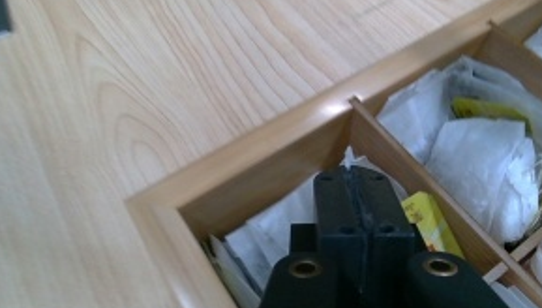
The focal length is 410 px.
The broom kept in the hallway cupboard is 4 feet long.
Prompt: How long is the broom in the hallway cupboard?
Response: The broom is 4 feet long.

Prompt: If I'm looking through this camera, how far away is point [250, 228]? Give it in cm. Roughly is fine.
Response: About 14 centimeters

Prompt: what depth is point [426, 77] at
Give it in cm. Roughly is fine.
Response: About 15 centimeters

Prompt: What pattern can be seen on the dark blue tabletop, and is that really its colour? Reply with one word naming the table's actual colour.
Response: Beige

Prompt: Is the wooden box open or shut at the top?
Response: Open at the top

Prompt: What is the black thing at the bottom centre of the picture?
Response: A robot gripper

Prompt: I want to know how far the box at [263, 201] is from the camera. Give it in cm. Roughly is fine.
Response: About 14 centimeters

